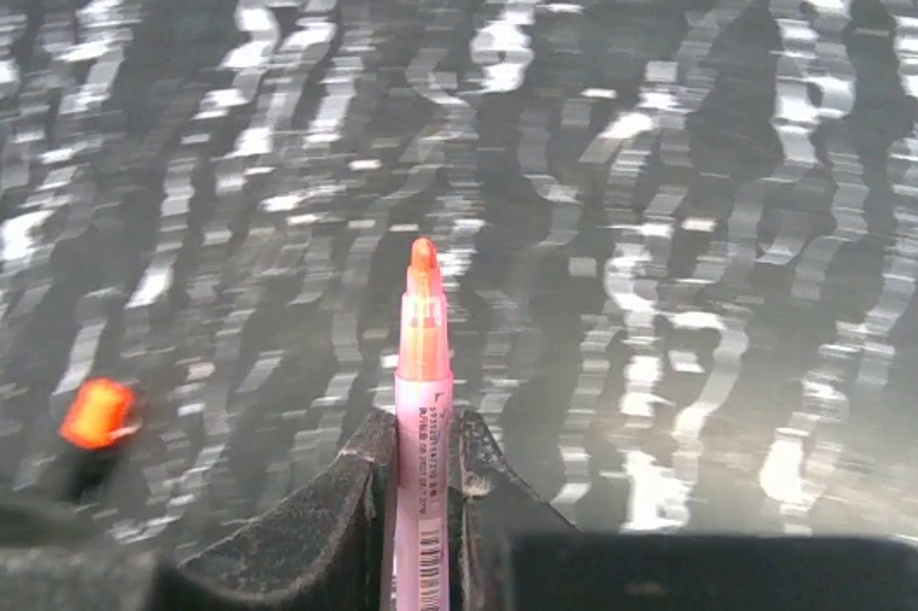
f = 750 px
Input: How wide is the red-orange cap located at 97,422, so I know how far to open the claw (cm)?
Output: 3.5 cm, roughly.
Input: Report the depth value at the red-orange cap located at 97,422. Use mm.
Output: The camera is 437 mm from the red-orange cap located at 97,422.
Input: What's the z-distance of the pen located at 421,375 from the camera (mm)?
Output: The depth is 138 mm.
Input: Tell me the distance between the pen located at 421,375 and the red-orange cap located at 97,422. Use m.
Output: Roughly 0.366 m in a straight line.
